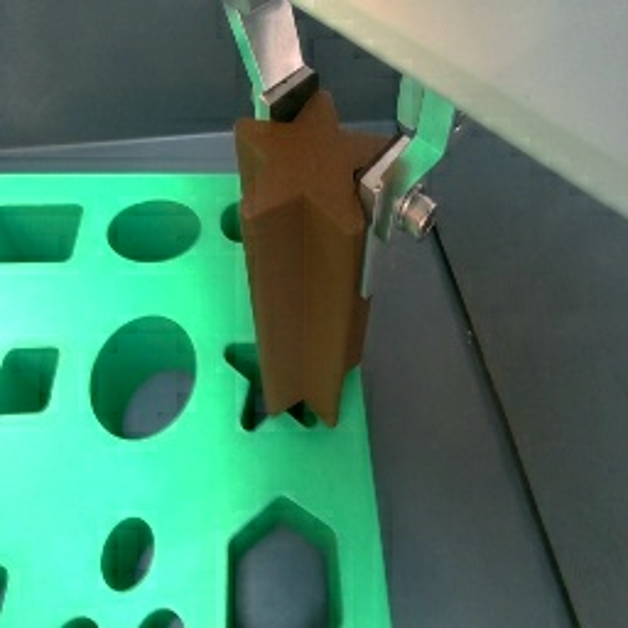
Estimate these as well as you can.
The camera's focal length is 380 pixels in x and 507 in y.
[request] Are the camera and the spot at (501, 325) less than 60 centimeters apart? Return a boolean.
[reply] true
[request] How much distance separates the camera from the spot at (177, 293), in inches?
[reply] Maybe 8.4 inches.
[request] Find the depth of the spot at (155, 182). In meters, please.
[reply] 0.244 meters, roughly.
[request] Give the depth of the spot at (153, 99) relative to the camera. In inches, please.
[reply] The spot at (153, 99) sits about 12.4 inches away.
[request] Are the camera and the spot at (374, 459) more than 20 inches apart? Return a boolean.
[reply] false
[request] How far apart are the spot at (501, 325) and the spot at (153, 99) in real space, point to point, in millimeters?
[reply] Looks like 301 millimeters.
